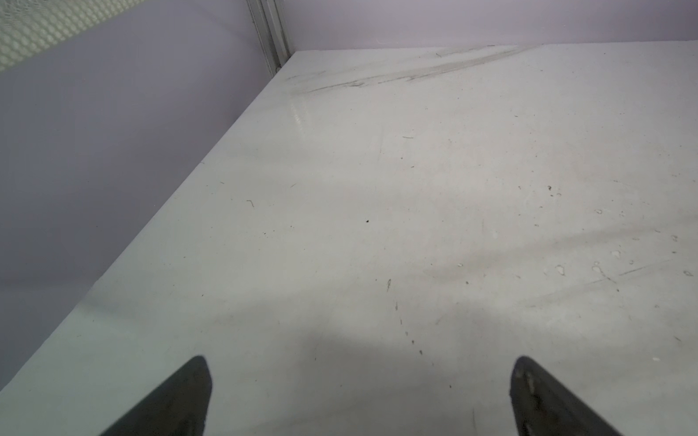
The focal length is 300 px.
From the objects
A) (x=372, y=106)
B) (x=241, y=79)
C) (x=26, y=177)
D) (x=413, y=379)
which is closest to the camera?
(x=413, y=379)

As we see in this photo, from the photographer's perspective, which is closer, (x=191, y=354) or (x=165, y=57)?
(x=191, y=354)

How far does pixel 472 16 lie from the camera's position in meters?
0.35

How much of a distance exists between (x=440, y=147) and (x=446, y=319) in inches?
5.46

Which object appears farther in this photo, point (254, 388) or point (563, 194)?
point (563, 194)

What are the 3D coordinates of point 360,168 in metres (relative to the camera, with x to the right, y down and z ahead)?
(0.009, -0.039, 0.246)

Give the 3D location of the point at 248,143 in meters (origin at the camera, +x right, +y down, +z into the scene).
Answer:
(-0.098, -0.069, 0.296)

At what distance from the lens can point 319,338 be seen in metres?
0.17

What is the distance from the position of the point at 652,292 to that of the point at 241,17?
1.555ft

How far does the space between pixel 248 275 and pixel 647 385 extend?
212 millimetres

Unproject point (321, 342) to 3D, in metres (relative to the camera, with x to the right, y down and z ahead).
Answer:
(-0.015, 0.063, 0.165)

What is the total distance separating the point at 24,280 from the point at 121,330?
0.315ft

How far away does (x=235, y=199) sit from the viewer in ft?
0.82

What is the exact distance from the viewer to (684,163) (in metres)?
0.19

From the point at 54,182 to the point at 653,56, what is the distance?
539 mm

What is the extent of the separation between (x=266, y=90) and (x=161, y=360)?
28.8 cm

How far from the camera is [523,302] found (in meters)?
0.16

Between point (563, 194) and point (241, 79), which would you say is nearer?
point (563, 194)

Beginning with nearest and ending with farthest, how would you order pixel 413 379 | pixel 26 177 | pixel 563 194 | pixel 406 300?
pixel 413 379
pixel 406 300
pixel 563 194
pixel 26 177

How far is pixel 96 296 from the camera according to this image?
21.2cm

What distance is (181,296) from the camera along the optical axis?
0.655 feet

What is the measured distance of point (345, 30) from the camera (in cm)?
41.6

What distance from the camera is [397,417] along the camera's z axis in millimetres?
138
